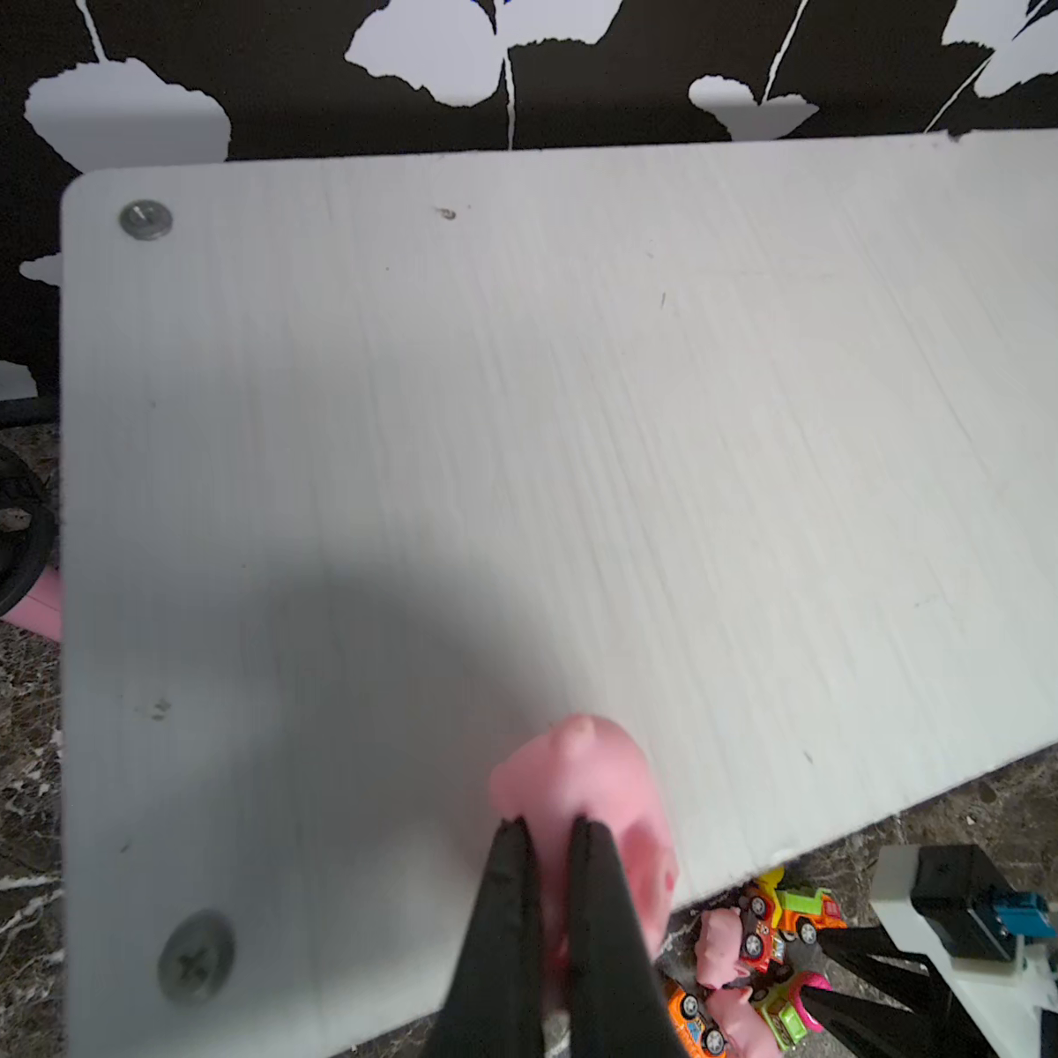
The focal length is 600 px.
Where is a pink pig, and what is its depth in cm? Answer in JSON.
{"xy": [590, 780], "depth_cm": 9.1}
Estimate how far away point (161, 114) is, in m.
0.340
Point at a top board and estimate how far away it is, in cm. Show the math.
Location: (647, 411)
Endpoints: (723, 144), (753, 872)
Span in pixels = √((753 − 723)² + (872 − 144)²) = 729 px
Physical span ≈ 20.9 cm
Distance = focal length × physical span / span in pixels = 600 × 20.9 / 729 = 17.2 cm
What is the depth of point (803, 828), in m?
0.130
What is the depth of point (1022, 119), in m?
0.538
